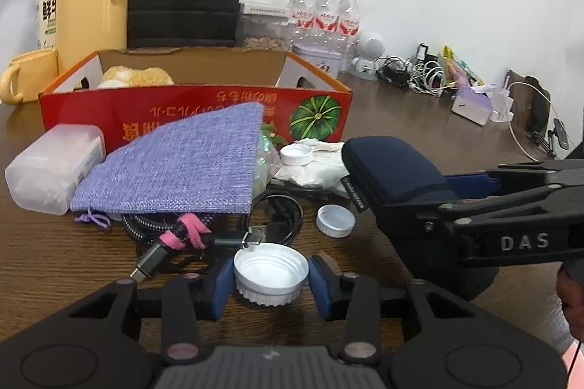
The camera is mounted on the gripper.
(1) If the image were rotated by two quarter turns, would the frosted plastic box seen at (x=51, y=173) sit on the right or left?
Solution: Right
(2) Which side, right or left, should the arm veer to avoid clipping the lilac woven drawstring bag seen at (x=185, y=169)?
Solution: Right
